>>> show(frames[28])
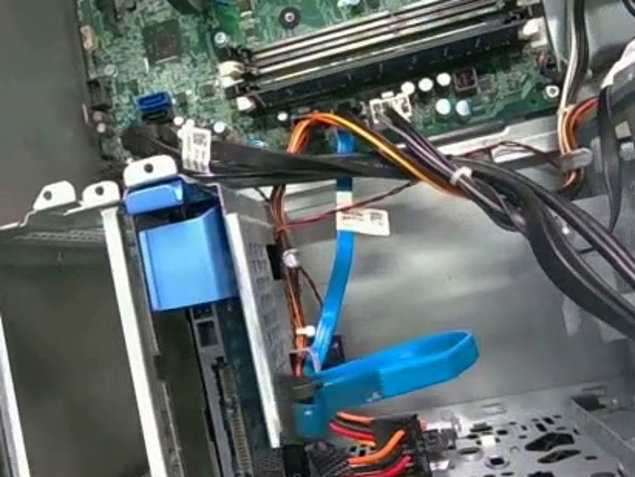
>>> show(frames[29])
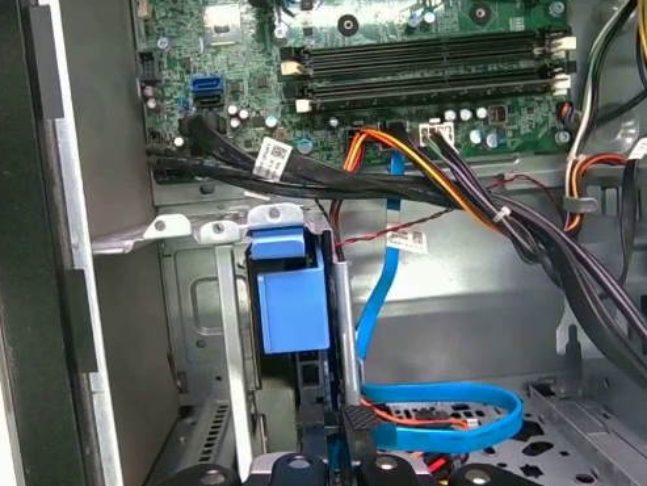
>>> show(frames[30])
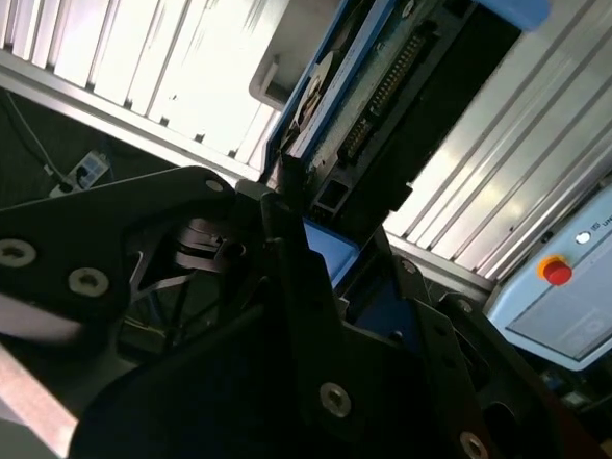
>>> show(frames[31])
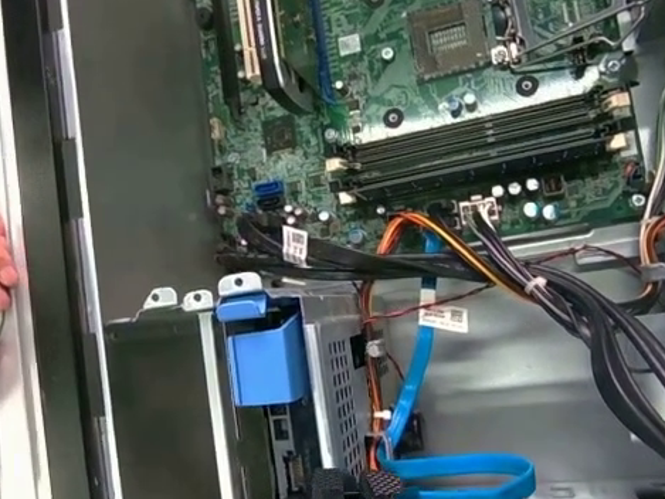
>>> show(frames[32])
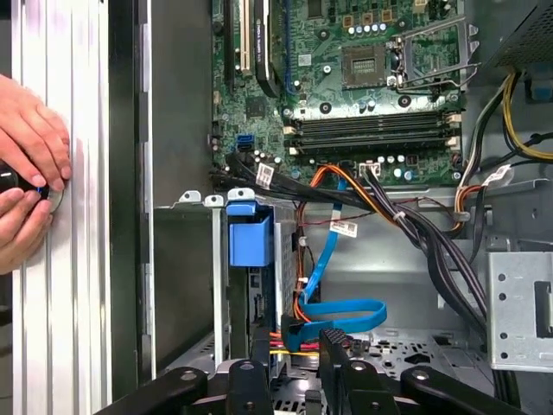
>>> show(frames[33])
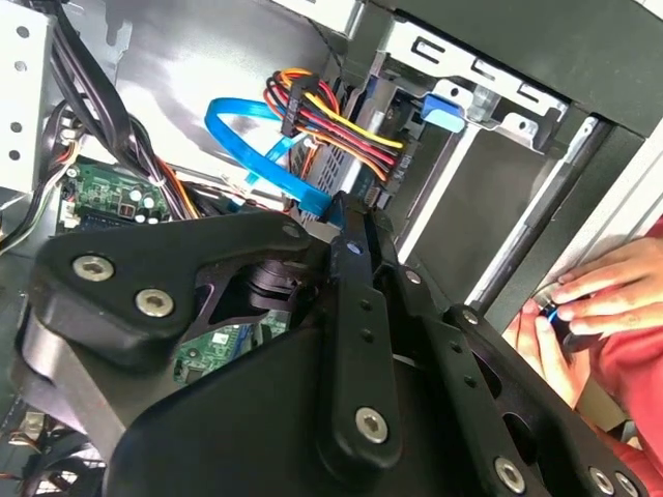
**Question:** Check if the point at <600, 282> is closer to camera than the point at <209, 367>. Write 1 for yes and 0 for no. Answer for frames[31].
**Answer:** 0

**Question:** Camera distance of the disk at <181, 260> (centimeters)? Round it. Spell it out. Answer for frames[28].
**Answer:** Nineteen centimetres

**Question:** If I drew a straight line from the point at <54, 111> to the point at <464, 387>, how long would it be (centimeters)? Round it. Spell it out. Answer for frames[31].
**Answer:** Twenty-six centimetres

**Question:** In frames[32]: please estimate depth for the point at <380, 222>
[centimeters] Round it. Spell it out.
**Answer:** Thirty-five centimetres

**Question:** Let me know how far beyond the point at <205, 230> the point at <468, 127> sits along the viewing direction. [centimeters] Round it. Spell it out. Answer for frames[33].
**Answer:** Eight centimetres

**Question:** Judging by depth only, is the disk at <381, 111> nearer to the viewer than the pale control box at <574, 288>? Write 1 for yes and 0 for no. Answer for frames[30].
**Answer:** 1

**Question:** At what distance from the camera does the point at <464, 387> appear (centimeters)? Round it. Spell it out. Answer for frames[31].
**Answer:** Thirty-three centimetres

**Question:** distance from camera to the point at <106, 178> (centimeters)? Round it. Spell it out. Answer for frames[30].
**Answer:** One hundred thirty-three centimetres

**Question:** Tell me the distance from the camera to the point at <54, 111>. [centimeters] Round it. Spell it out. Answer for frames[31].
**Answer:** Twenty-two centimetres

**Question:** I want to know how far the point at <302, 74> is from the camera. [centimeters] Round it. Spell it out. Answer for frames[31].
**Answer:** Thirty-one centimetres

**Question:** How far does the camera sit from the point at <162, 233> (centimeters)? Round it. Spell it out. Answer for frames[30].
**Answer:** Ten centimetres

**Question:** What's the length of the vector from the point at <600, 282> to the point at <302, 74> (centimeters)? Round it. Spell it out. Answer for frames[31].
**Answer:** Twenty centimetres

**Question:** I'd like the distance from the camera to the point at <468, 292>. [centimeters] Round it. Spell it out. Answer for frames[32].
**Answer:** Twenty-six centimetres

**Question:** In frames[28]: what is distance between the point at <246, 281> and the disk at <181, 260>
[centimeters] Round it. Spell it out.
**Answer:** Two centimetres

